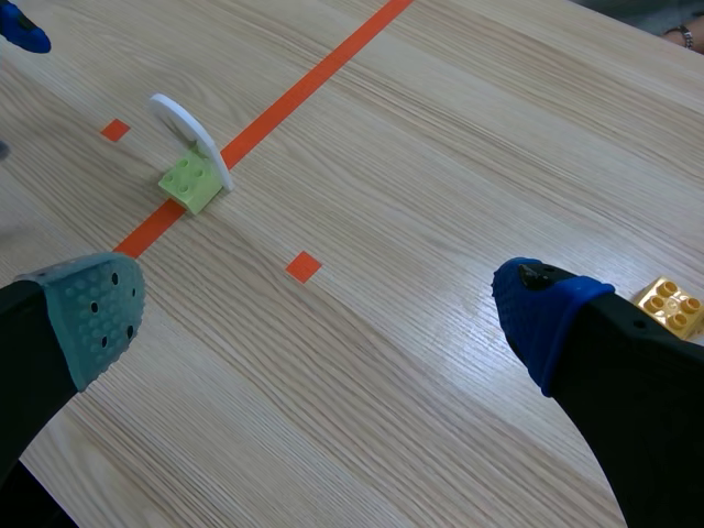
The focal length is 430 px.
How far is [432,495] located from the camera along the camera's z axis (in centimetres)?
26.5

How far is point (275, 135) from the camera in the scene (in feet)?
1.252

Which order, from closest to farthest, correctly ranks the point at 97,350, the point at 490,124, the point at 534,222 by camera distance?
1. the point at 97,350
2. the point at 534,222
3. the point at 490,124

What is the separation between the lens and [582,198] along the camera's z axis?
1.150 ft

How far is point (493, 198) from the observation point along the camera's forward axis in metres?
0.352

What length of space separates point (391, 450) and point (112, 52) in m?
0.455

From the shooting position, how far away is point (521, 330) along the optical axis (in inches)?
3.95

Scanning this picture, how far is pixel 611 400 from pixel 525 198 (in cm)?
29.9

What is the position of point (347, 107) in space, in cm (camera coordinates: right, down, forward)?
(-1.1, -14.2, 39.4)

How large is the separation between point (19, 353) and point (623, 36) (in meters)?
0.538

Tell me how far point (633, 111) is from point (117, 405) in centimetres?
48.6

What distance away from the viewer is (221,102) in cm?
39.9

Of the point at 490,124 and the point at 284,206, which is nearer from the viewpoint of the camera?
the point at 284,206

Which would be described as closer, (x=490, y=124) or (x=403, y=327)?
(x=403, y=327)

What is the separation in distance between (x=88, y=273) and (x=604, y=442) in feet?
0.368

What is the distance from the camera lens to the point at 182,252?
1.102 feet

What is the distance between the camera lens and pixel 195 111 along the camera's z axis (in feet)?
1.295

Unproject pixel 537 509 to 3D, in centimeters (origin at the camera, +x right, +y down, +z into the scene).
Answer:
(11.0, 15.2, 26.1)

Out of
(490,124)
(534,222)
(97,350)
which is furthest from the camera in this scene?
(490,124)

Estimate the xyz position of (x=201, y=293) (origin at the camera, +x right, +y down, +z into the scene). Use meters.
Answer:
(-0.117, 0.023, 0.322)

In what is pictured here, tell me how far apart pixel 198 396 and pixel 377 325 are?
132mm

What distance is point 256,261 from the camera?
0.332 metres

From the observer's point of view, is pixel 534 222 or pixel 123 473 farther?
pixel 534 222
